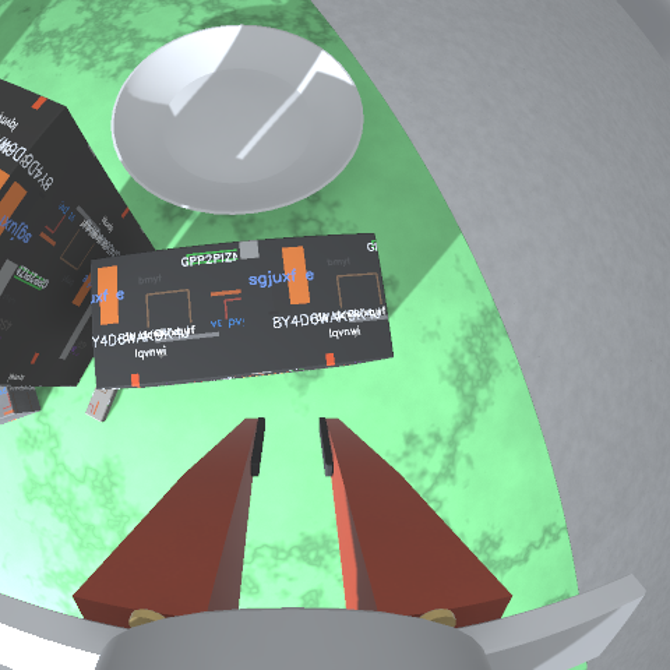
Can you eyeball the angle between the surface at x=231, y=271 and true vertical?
90°
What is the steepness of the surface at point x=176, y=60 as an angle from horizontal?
34°
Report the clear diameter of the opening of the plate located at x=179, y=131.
22.5 centimetres
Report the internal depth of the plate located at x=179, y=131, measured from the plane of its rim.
2.8 centimetres
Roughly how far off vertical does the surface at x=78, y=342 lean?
0°
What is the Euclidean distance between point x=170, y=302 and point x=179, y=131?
21.6 centimetres
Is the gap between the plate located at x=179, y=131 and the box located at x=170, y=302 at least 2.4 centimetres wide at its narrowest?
Yep
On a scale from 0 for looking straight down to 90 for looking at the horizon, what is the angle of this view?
14°
